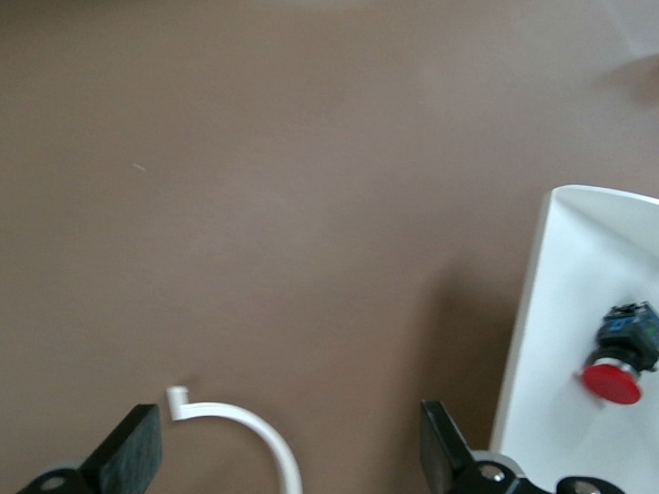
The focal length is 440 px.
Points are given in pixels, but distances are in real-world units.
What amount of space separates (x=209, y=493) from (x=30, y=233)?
256mm

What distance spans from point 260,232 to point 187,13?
9.32 inches

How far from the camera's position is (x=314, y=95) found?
474 millimetres

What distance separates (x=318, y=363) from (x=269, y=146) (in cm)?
21.8

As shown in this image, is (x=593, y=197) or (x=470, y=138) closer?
(x=593, y=197)

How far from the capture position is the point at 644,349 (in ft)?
1.153

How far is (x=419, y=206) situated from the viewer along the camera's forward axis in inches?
19.50

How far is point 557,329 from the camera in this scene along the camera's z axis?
350 millimetres

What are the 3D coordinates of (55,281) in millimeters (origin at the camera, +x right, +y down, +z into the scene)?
(-220, 28, 345)

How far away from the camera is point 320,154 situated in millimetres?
461

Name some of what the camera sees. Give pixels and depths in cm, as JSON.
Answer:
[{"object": "strip", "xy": [269, 432], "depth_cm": 37.5}, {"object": "button", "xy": [622, 356], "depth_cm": 34.9}]

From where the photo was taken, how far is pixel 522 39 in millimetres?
625

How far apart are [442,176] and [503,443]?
30.7 cm

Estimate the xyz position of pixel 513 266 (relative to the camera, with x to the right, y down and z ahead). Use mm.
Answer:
(220, 24, 529)

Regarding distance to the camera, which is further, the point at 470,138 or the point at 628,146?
the point at 628,146

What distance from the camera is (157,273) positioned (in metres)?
0.376

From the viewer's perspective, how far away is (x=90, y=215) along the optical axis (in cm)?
36.5

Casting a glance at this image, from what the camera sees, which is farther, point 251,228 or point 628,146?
point 628,146
